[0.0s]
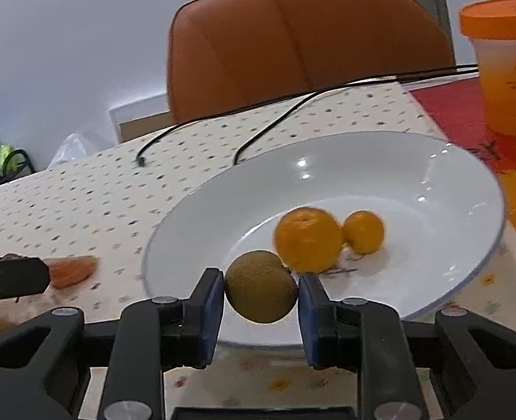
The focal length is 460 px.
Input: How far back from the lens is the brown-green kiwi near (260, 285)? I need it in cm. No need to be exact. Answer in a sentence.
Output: In this image, the depth of the brown-green kiwi near (260, 285) is roughly 13 cm.
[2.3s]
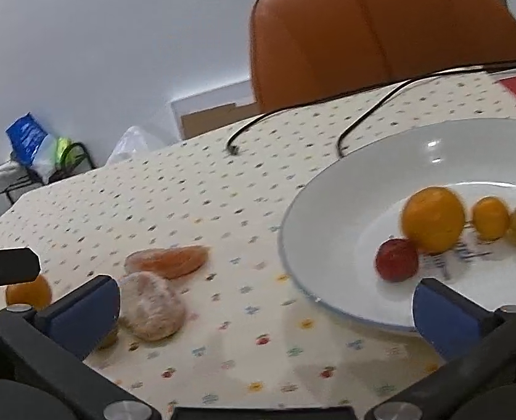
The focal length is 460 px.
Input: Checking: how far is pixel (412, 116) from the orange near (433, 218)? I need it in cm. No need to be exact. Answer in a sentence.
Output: The straight-line distance between pixel (412, 116) and the orange near (433, 218) is 24 cm.
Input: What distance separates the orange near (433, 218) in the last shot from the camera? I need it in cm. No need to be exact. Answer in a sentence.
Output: Looking through the camera, the orange near (433, 218) in the last shot is about 24 cm away.
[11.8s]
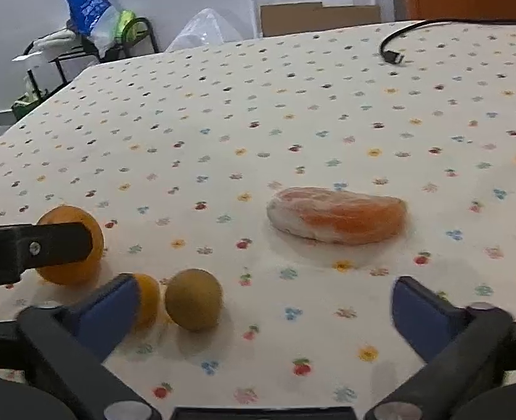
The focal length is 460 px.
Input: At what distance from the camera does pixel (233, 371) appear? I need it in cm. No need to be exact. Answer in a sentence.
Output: The picture puts pixel (233, 371) at a depth of 18 cm.
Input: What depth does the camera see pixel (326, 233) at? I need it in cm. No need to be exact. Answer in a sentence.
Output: Measured from the camera, pixel (326, 233) is 21 cm away.
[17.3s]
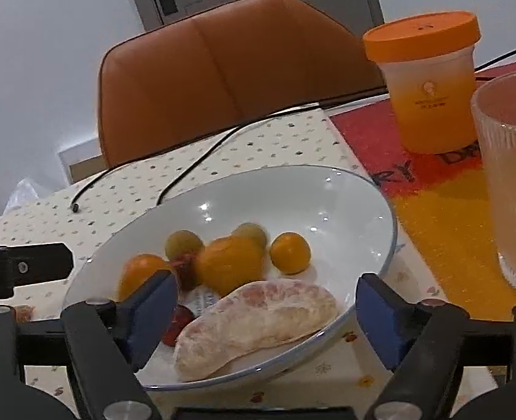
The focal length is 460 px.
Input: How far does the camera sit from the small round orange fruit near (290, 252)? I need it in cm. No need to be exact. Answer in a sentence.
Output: The small round orange fruit near (290, 252) has a depth from the camera of 27 cm.
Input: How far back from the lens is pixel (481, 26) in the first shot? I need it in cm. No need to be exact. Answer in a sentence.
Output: The depth at pixel (481, 26) in the first shot is 31 cm.
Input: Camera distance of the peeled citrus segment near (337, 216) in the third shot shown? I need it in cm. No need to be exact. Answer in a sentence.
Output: The distance between the lens and the peeled citrus segment near (337, 216) in the third shot shown is 21 cm.
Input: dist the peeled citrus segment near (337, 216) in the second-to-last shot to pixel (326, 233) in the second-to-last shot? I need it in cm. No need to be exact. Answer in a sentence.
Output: The distance of the peeled citrus segment near (337, 216) in the second-to-last shot from pixel (326, 233) in the second-to-last shot is about 1 cm.
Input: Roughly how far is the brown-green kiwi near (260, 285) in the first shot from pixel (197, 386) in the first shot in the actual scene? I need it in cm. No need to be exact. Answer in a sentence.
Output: The distance from the brown-green kiwi near (260, 285) in the first shot to pixel (197, 386) in the first shot is 11 cm.
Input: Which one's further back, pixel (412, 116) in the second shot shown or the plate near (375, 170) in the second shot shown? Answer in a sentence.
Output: Between pixel (412, 116) in the second shot shown and the plate near (375, 170) in the second shot shown, the more distant from the lens is pixel (412, 116) in the second shot shown.
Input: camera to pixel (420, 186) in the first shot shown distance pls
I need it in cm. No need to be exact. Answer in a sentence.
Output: From where the picture was taken, pixel (420, 186) in the first shot shown is about 29 cm away.
